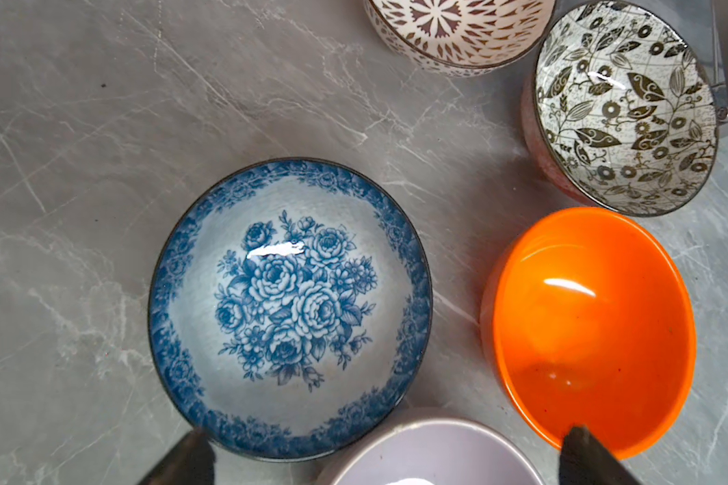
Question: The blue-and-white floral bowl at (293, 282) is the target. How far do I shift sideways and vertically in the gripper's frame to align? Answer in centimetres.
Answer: To line the gripper up with the blue-and-white floral bowl at (293, 282) in its own frame, it should move 5.1 centimetres to the left and 6.0 centimetres down.

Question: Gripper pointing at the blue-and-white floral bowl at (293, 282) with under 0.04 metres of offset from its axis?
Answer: no

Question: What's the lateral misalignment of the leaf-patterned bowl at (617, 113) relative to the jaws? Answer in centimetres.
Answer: For the leaf-patterned bowl at (617, 113): 14.8 centimetres to the right.

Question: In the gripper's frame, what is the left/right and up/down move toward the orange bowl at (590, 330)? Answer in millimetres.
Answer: In the end effector's frame, pointing the fingers straight at the orange bowl at (590, 330) calls for a shift of 113 millimetres to the right and 94 millimetres down.

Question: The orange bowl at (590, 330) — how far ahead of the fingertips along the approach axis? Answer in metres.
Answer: Still 0.137 metres.

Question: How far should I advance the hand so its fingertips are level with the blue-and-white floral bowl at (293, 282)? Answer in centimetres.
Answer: It's 13.4 centimetres.

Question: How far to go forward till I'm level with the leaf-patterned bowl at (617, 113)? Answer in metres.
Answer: Roughly 0.228 metres.

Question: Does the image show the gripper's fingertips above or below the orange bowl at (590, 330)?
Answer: In the image, the gripper's fingertips are below the orange bowl at (590, 330).

